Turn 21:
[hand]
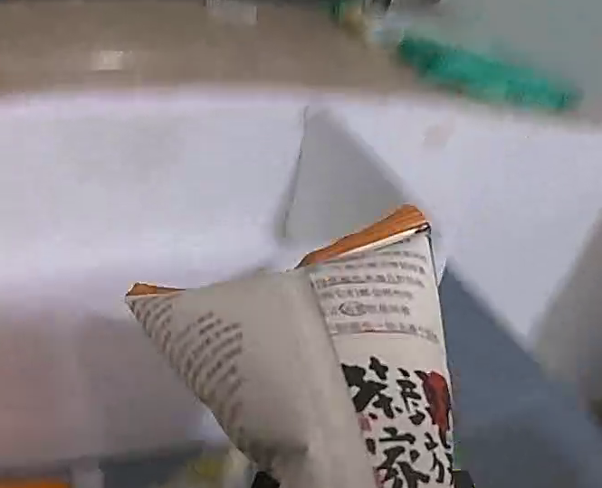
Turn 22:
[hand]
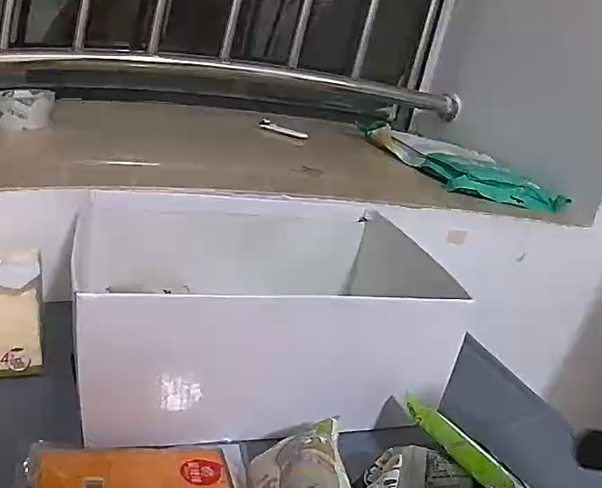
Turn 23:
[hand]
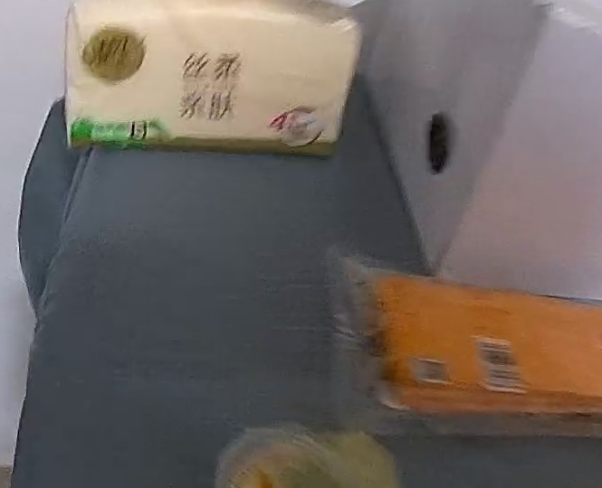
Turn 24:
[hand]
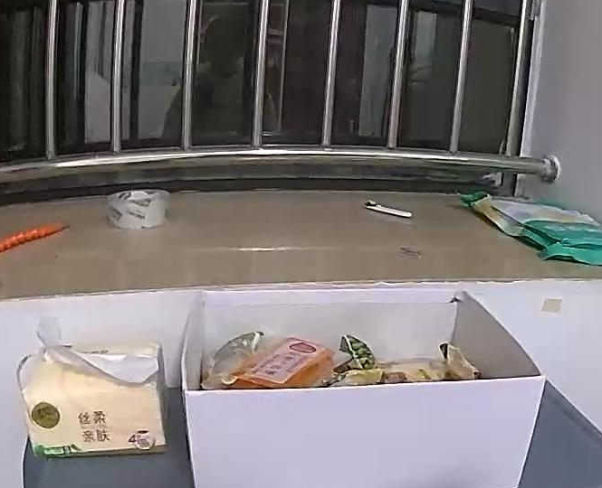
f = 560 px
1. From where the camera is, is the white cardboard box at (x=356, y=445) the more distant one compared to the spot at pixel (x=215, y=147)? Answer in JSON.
{"value": false}
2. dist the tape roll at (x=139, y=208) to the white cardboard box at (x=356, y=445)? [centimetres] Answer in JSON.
{"value_cm": 54.8}
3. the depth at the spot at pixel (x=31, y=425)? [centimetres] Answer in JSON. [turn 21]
{"value_cm": 23.1}
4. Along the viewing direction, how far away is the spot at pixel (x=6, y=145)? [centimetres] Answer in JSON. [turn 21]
{"value_cm": 35.1}
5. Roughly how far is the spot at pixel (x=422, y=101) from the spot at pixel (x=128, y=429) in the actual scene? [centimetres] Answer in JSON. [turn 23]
{"value_cm": 19.1}
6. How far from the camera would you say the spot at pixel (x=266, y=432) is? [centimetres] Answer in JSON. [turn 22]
{"value_cm": 38.9}
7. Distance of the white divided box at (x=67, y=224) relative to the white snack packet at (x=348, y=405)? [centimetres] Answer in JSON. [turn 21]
{"value_cm": 35.6}
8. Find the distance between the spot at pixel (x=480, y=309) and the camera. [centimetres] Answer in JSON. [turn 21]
{"value_cm": 43.8}
